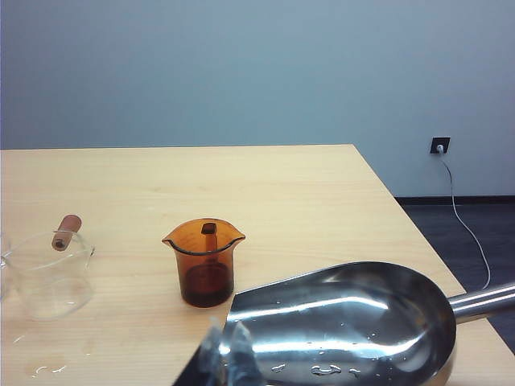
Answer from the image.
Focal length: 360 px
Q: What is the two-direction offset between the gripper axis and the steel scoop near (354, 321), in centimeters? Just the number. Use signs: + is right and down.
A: [7.8, 15.4]
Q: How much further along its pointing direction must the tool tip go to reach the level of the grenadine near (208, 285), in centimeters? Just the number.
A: 16.6
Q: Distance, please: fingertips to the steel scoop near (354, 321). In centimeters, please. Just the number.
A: 21.6
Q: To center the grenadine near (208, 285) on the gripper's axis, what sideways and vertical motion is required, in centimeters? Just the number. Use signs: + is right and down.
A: [-4.2, 15.5]
